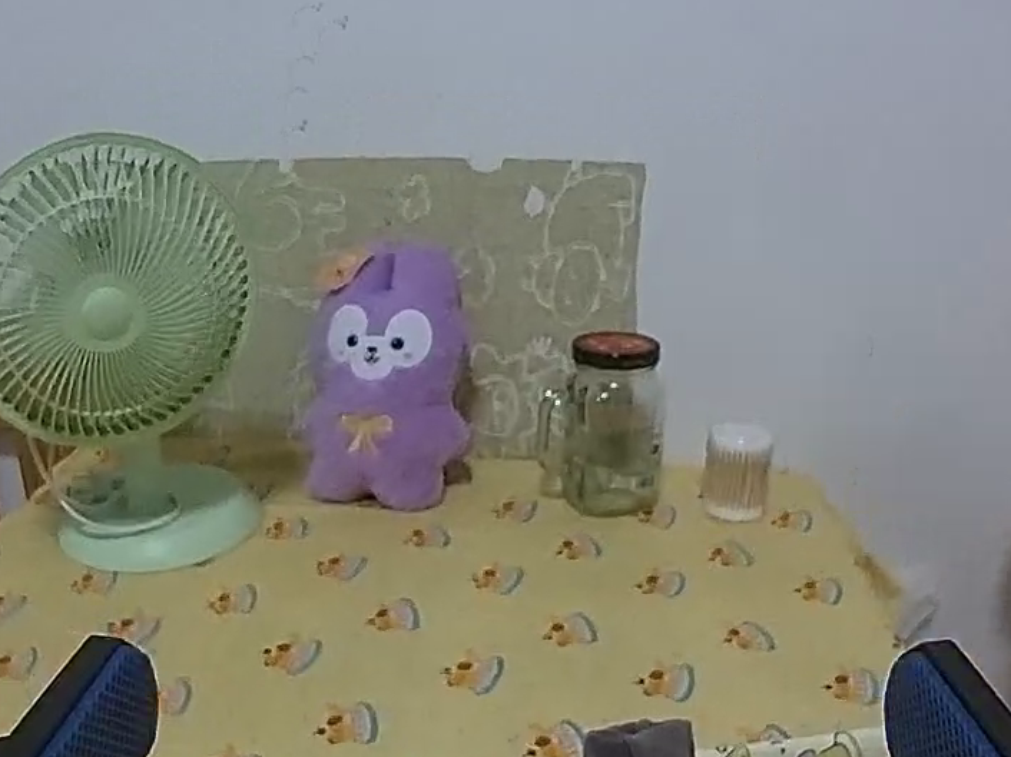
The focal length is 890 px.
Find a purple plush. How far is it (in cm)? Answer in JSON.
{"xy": [385, 425], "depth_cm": 70.8}
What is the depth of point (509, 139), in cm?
74.2
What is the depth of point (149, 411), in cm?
56.7
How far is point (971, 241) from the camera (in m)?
0.750
